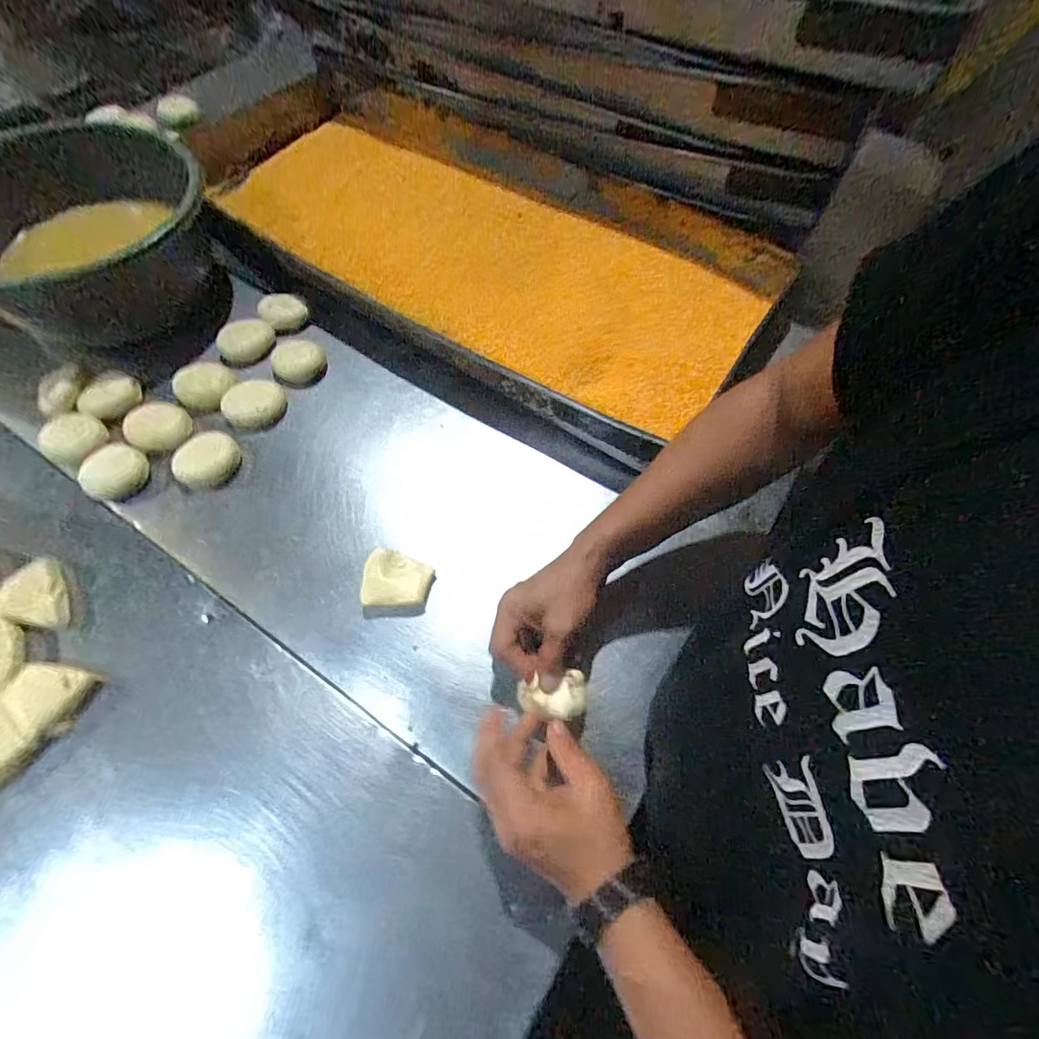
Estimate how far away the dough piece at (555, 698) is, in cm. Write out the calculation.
Edge pixels: (516, 695), (587, 695)
Real size ≈ 5.8 cm
Size in the image = 587 − 516 = 71 px
Focal length ≈ 490 px
Distance from the camera = focal length × real size ÷ size in the image = 490 × 5.8 ÷ 71 = 40.0 cm
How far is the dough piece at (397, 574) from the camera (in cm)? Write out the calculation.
Edge pixels: (361, 578), (434, 578)
Real size ≈ 7.0 cm
Size in the image = 434 − 361 = 73 px
Distance from the camera = focal length × real size ÷ size in the image = 490 × 7.0 ÷ 73 = 47.0 cm
